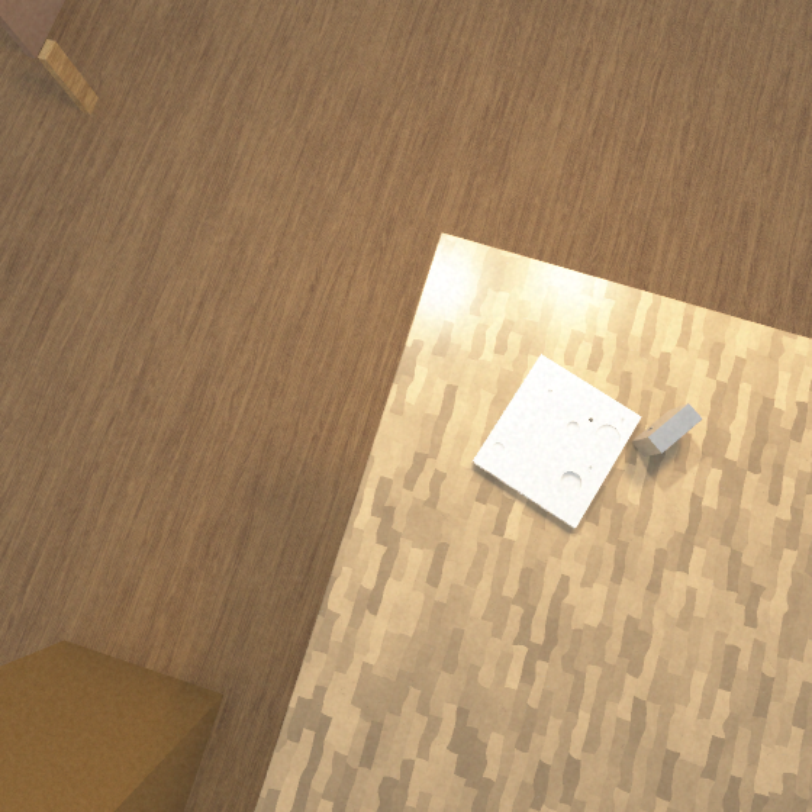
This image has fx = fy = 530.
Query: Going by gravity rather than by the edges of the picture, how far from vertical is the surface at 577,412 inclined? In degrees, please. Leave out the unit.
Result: 90
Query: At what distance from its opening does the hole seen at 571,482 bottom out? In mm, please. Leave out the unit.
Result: 8
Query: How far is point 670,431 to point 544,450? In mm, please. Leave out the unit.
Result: 184
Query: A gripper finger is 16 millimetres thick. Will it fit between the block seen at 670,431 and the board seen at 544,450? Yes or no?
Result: No
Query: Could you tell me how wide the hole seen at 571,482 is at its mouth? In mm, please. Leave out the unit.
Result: 34
